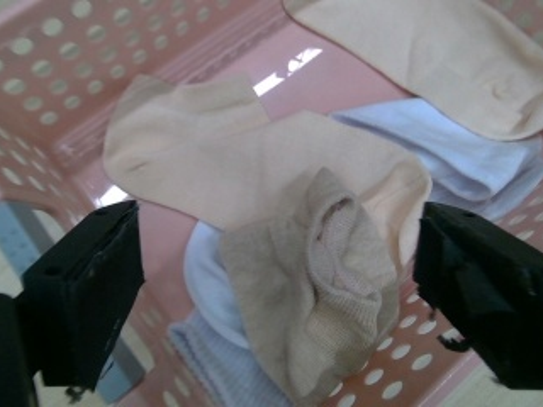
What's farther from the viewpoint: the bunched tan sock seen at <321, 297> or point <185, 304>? point <185, 304>
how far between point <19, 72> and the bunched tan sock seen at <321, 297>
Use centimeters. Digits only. 16.6
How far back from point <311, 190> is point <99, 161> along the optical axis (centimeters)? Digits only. 3.4
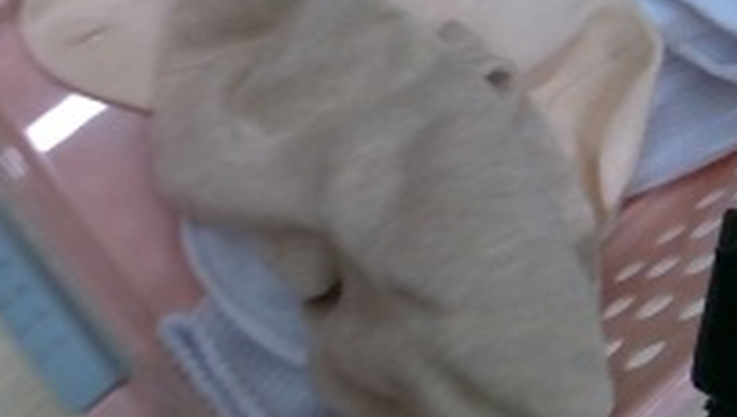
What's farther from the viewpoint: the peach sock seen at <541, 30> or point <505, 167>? peach sock seen at <541, 30>
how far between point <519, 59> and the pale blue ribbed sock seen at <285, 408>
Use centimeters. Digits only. 11.0
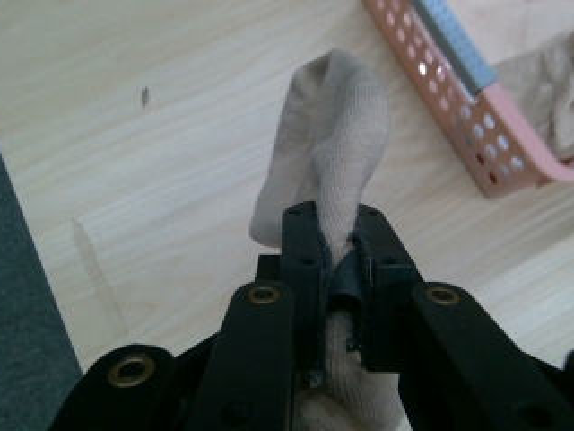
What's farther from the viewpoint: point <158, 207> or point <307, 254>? point <158, 207>
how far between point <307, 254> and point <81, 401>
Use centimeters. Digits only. 4.9
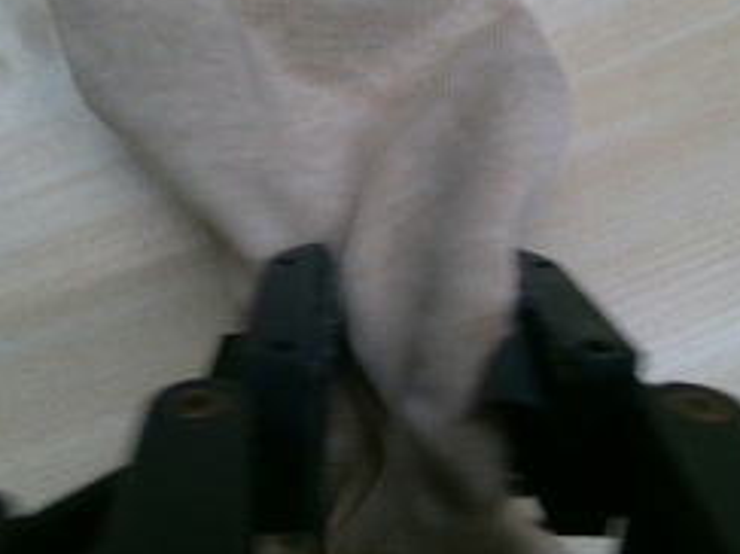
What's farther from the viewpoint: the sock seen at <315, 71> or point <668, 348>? point <668, 348>
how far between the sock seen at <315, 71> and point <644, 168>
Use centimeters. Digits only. 7.0
